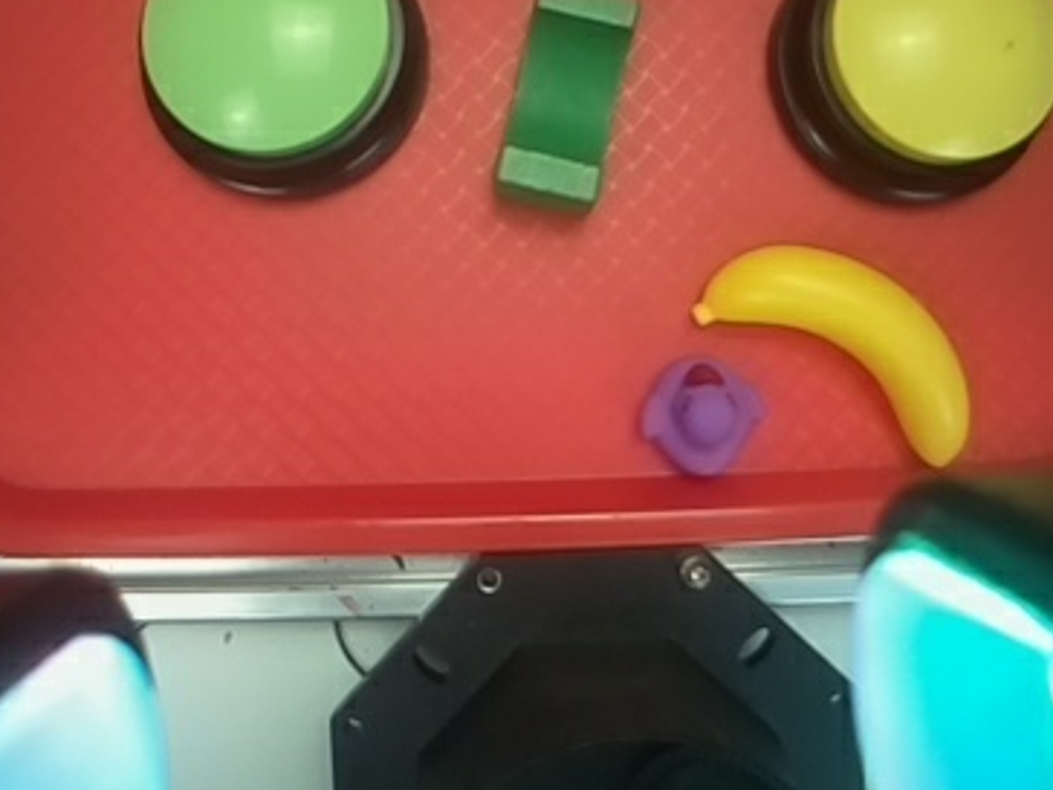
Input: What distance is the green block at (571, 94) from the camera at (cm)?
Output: The distance from the camera to the green block at (571, 94) is 28.6 cm.
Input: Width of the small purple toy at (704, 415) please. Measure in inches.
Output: Measured across, the small purple toy at (704, 415) comes to 1.2 in.
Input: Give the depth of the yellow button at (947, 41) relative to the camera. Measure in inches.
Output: From the viewpoint of this photo, the yellow button at (947, 41) is 10.4 in away.
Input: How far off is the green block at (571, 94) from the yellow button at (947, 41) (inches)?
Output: Measured point to point, the yellow button at (947, 41) and the green block at (571, 94) are 4.2 in apart.
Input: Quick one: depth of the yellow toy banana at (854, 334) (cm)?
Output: In camera coordinates, the yellow toy banana at (854, 334) has a depth of 27.3 cm.
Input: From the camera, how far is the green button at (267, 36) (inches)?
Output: The distance from the camera to the green button at (267, 36) is 10.4 in.
